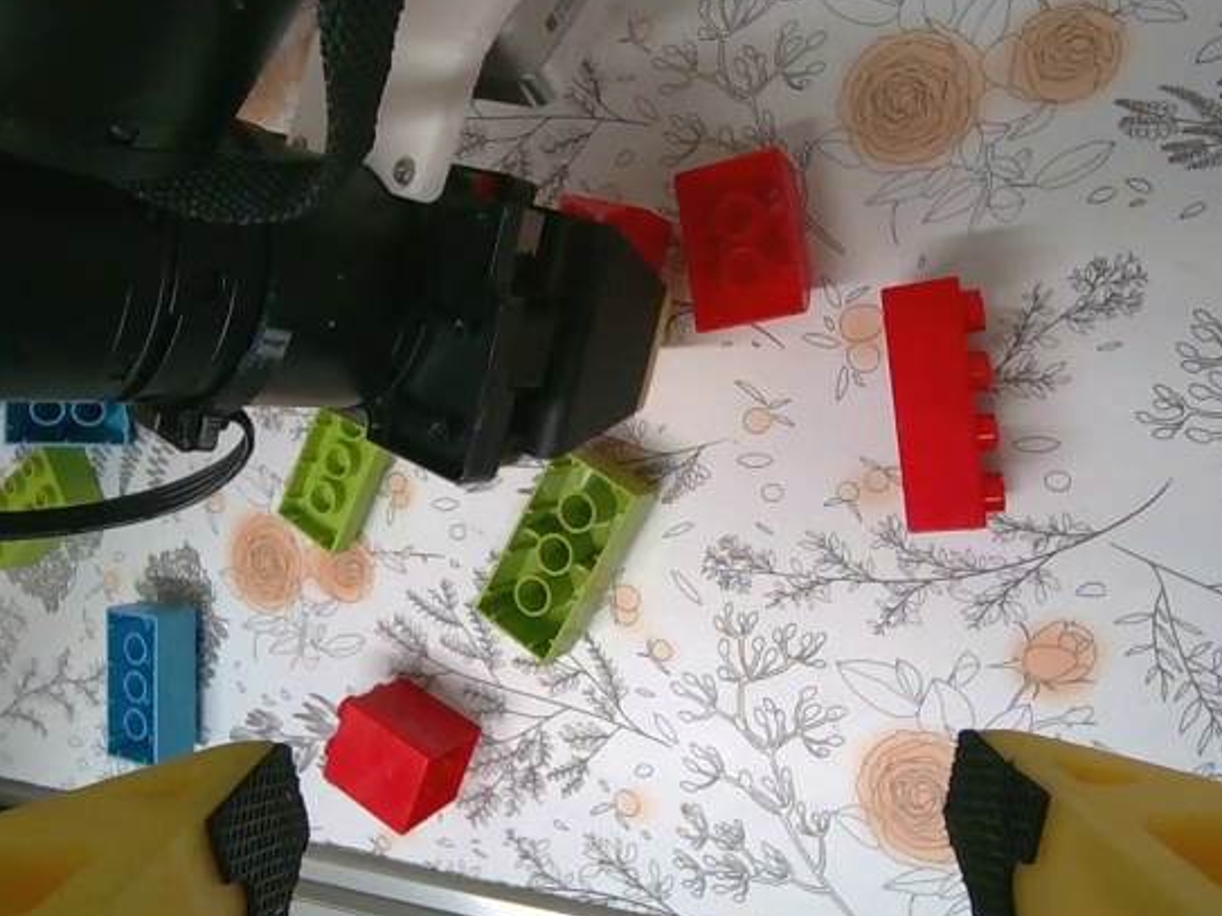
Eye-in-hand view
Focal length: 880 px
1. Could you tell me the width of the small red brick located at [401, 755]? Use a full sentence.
The breadth of the small red brick located at [401, 755] is about 5.2 cm.
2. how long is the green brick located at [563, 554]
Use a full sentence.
In real life, the green brick located at [563, 554] is about 6.7 cm long.
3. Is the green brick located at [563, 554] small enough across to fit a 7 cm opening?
yes
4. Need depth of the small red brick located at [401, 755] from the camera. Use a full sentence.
The distance between the lens and the small red brick located at [401, 755] is 29.5 cm.
